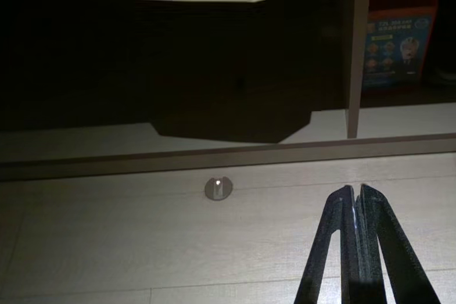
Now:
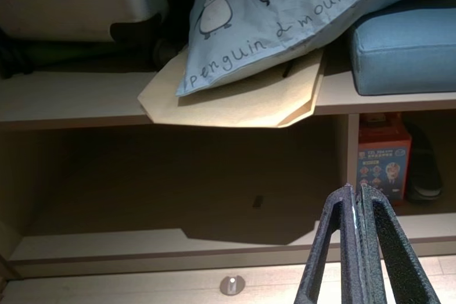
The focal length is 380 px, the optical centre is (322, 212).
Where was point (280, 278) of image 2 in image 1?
[271, 179]
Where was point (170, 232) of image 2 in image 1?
[138, 128]
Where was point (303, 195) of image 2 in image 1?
[296, 76]
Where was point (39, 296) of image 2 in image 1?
[4, 203]
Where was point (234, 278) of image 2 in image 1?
[220, 180]
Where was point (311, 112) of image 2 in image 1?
out of view
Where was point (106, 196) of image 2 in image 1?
[54, 79]
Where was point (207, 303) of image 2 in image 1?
[192, 210]
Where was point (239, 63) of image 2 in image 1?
out of view
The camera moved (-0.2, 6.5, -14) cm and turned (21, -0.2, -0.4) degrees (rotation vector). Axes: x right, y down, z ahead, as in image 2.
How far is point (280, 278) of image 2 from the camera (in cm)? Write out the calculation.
In image 1: (271, 179)
Lens distortion: small
Corrected for the turn = (271, 179) rotated by (-21, 0.2, 0.4) degrees = (270, 321)
Shift in y = 321 - 278 = 43 px
Pixels from centre = 321 - 212 = 109 px
Depth = (focal length · move down - pixels from centre · move ahead) / shift = (380 · 6.5 - 109 · (-14)) / 43 = (2470 - (-1526)) / 43 = 3996 / 43 = 92.9 cm
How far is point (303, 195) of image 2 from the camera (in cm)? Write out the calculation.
In image 1: (296, 76)
Lens distortion: small
Corrected for the turn = (296, 76) rotated by (-21, 0.2, 0.4) degrees = (299, 221)
Shift in y = 221 - 195 = 26 px
Pixels from centre = 221 - 212 = 9 px
Depth = (focal length · move down - pixels from centre · move ahead) / shift = (380 · 6.5 - 9 · (-14)) / 26 = (2470 - (-126)) / 26 = 2596 / 26 = 99.8 cm
